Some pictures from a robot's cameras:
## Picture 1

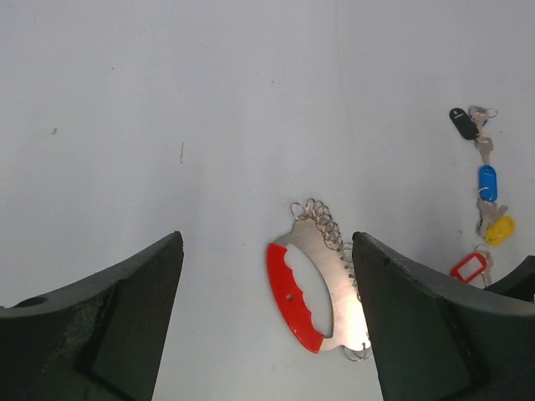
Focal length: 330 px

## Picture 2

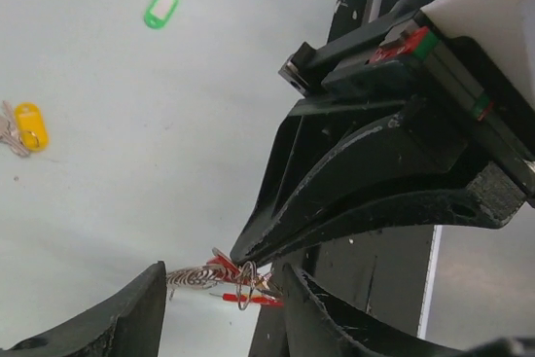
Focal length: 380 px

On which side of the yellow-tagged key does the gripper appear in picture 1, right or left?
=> Left.
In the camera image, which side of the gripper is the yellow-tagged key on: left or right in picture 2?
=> Left.
